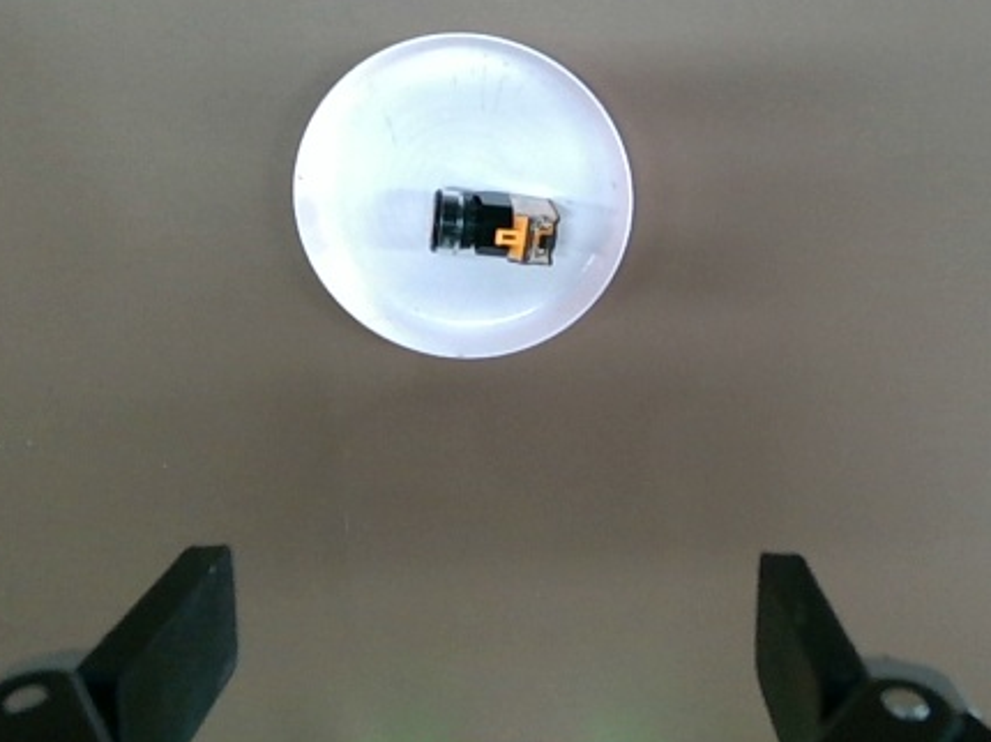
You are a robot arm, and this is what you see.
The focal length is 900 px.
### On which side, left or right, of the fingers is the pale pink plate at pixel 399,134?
I'd say left.

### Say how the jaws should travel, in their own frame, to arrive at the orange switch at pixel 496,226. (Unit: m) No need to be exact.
You'd move 0.02 m left, 0.04 m up and 0.31 m forward.

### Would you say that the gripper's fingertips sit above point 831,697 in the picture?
Yep.

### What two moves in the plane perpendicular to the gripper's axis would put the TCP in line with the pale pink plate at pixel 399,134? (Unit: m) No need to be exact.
Move 0.08 m left and 0.08 m up.

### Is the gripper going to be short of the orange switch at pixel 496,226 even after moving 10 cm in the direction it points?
Yep.

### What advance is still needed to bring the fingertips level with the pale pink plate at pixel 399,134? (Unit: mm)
Estimated 338 mm.

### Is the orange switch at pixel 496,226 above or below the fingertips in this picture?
In the picture, the orange switch at pixel 496,226 is above the fingertips.

